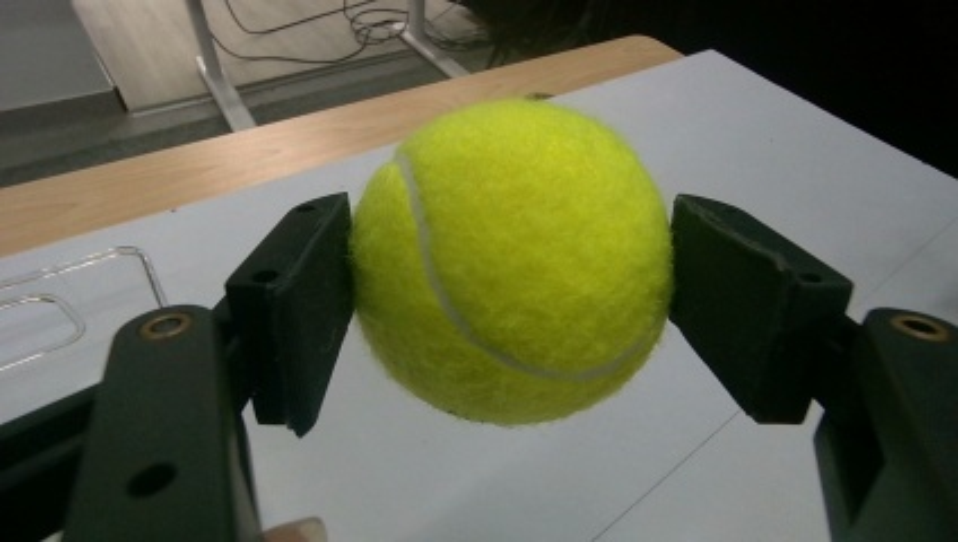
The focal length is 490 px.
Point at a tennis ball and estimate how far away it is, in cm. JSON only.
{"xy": [509, 238], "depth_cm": 8.8}
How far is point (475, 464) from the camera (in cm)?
22.6
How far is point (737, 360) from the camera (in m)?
0.09
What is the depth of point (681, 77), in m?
0.53
